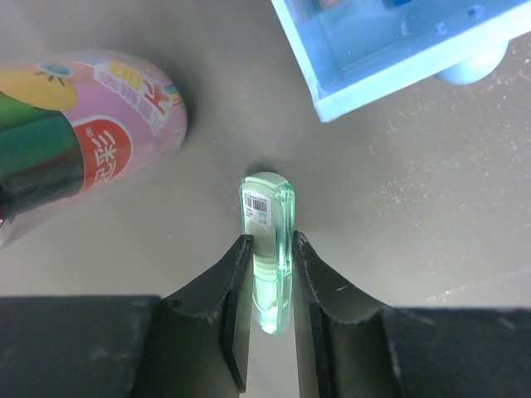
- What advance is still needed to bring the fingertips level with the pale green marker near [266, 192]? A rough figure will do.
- ~6 mm
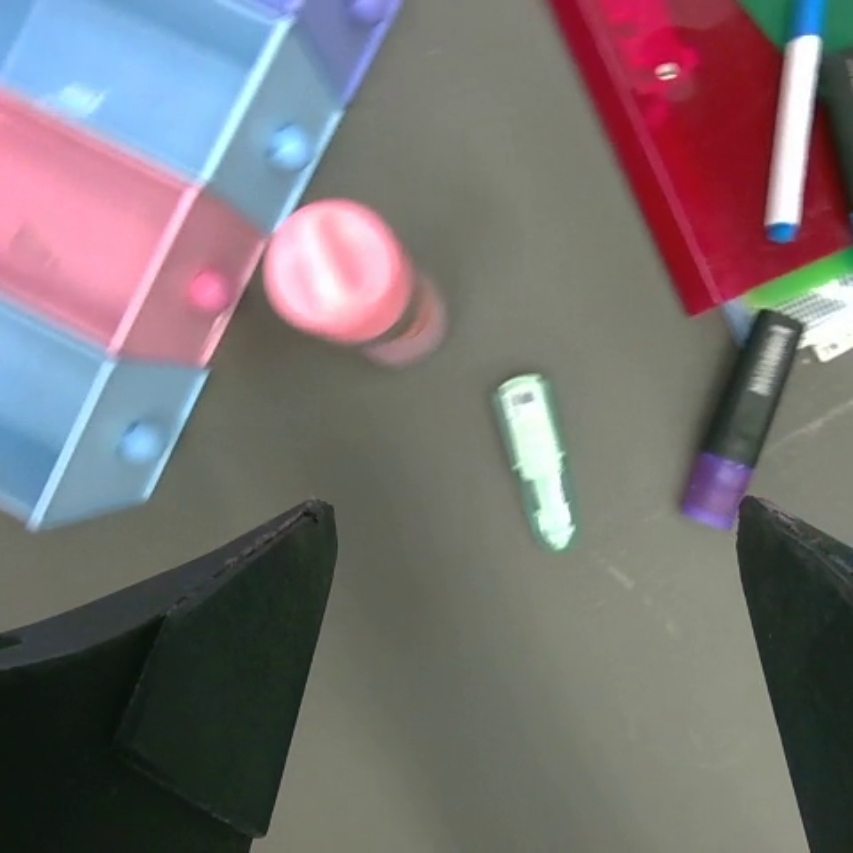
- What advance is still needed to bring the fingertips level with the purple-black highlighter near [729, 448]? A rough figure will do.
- ~120 mm
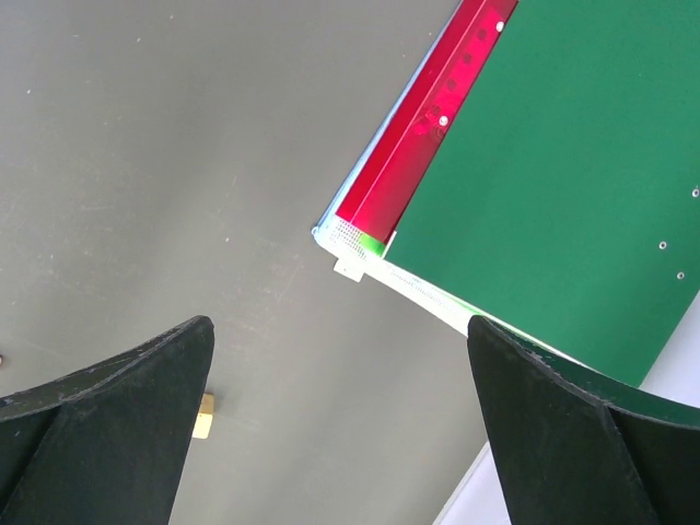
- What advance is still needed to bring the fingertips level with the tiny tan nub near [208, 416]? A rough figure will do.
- ~49 mm
